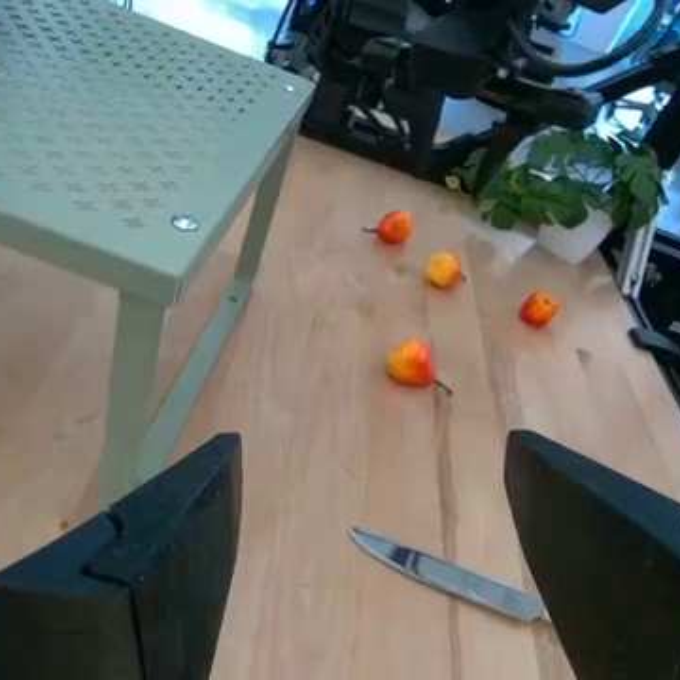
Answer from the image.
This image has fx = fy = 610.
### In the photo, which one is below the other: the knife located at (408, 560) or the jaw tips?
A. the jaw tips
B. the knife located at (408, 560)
B. the knife located at (408, 560)

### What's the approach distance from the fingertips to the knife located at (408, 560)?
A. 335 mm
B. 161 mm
B. 161 mm

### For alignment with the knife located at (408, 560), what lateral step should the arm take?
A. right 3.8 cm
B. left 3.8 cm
A. right 3.8 cm

